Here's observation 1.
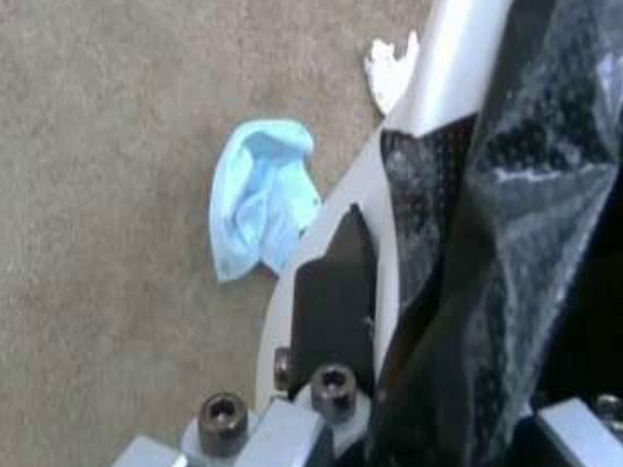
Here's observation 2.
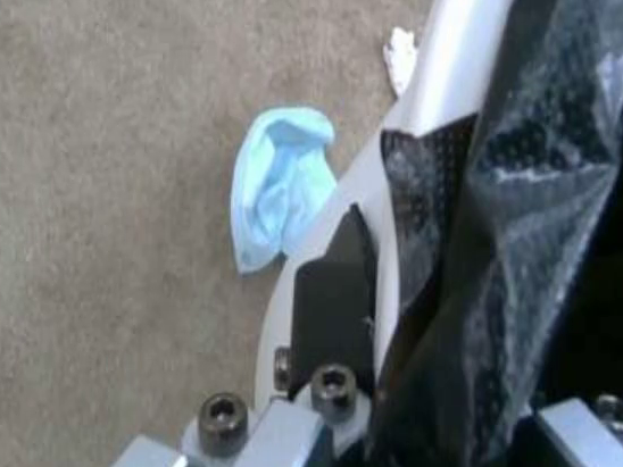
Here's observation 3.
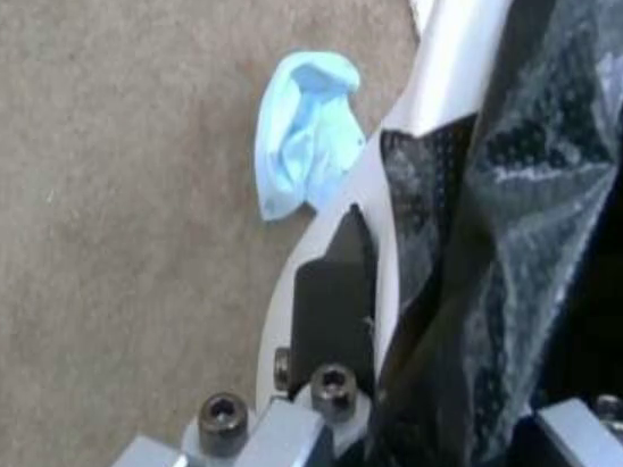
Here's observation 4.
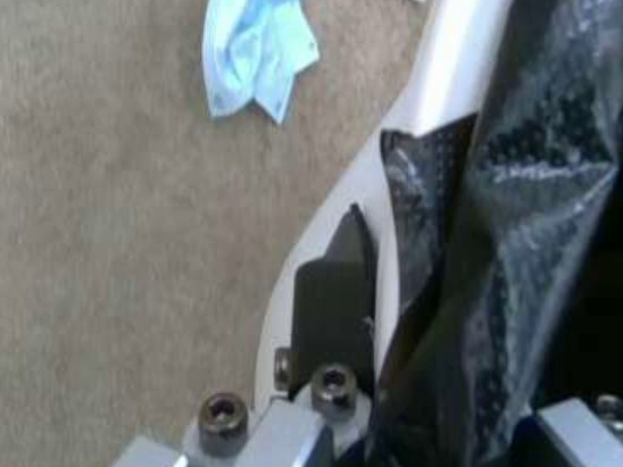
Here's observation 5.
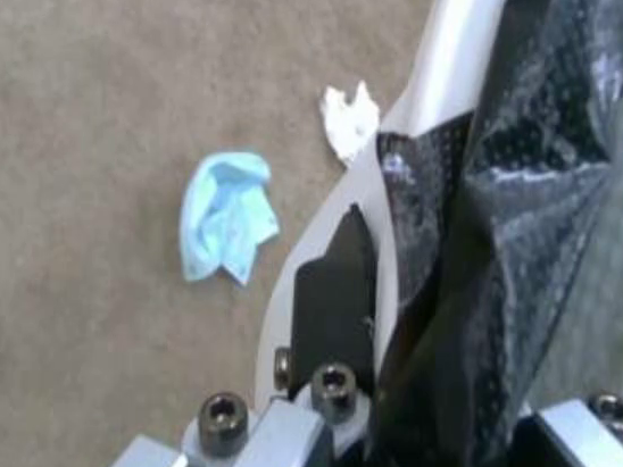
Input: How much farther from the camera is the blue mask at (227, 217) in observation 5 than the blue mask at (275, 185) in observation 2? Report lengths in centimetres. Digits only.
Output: 12.0
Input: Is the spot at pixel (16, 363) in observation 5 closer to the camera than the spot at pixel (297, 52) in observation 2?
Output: Yep
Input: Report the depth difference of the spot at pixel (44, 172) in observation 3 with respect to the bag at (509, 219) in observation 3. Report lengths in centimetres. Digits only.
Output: 26.3
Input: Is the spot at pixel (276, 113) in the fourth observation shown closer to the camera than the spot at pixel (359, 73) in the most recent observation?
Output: Yep
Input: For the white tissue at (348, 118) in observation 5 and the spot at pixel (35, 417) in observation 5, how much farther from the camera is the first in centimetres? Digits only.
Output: 23.5
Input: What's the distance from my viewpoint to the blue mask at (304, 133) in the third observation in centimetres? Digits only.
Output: 39.1
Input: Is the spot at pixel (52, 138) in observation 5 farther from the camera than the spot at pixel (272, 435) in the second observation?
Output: Yep
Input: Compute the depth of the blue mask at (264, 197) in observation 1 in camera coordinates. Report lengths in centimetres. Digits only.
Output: 42.1
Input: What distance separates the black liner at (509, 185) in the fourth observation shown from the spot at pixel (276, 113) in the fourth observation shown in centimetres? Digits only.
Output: 36.5
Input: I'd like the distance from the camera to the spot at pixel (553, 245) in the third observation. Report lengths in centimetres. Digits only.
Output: 8.2
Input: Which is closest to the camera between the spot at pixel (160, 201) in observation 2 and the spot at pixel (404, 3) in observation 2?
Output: spot at pixel (160, 201) in observation 2
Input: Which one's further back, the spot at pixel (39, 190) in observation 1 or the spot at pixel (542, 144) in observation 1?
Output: spot at pixel (39, 190) in observation 1
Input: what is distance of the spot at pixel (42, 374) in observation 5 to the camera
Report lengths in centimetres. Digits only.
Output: 43.7
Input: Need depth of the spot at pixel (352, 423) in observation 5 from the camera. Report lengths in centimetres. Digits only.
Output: 9.8
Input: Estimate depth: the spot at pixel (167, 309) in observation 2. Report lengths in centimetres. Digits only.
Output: 38.2
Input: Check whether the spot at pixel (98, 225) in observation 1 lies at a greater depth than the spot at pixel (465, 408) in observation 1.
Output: Yep
